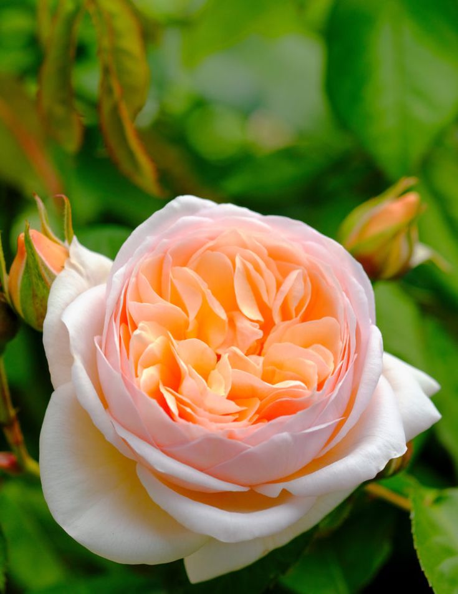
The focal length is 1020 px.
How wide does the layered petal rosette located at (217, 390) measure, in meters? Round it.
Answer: 0.08 m.
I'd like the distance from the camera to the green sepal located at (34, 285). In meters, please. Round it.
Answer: 0.25 m.
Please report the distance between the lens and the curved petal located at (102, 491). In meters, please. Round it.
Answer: 0.23 m.
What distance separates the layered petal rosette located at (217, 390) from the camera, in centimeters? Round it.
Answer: 23 cm.
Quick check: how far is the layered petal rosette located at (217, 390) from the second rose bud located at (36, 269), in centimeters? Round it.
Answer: 5 cm.
